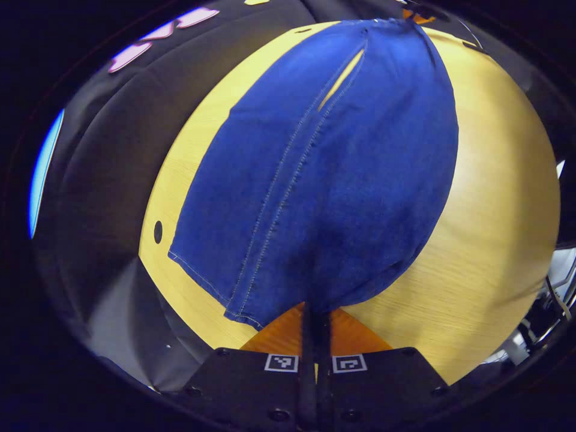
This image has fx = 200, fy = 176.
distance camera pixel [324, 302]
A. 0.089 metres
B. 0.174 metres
B
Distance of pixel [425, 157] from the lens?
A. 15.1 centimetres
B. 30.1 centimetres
A
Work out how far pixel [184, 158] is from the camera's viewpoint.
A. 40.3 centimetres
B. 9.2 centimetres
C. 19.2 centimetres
A
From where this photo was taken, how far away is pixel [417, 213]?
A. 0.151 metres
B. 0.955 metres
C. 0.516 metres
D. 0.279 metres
A
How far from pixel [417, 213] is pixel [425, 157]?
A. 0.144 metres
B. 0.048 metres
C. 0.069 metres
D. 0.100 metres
C
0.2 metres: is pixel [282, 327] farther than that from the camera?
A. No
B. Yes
A
